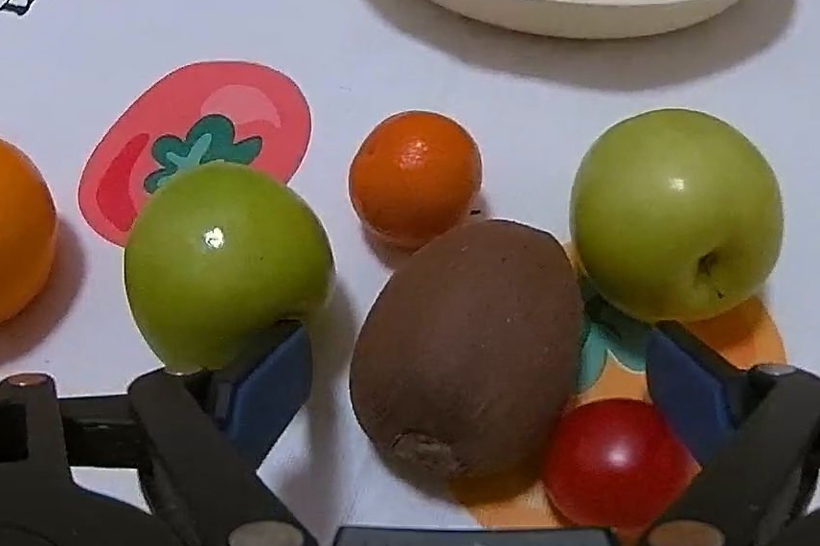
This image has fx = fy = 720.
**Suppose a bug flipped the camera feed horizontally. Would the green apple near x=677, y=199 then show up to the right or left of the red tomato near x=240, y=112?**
Left

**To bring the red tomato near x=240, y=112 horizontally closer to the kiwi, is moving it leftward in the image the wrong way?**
Yes

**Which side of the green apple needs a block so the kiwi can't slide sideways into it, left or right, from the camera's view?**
Left

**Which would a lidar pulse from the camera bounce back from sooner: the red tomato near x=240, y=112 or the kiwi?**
The kiwi

